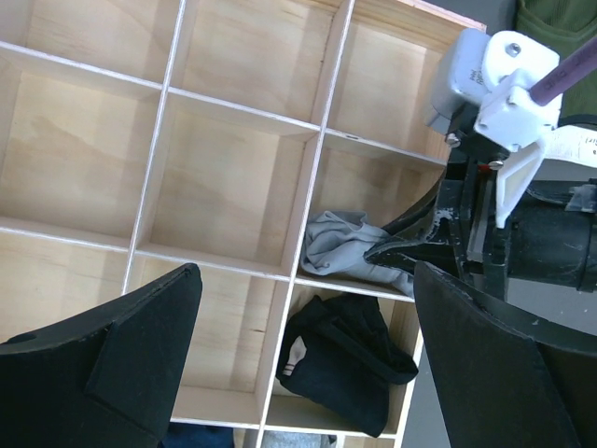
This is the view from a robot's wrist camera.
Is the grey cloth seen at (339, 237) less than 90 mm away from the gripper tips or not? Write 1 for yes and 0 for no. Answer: 0
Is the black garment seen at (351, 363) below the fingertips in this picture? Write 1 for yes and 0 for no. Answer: 1
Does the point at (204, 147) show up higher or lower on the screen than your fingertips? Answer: higher
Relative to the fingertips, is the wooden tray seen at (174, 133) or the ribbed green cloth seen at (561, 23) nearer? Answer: the wooden tray
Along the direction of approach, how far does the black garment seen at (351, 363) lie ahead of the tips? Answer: 14 mm
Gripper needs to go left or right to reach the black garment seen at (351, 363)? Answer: right
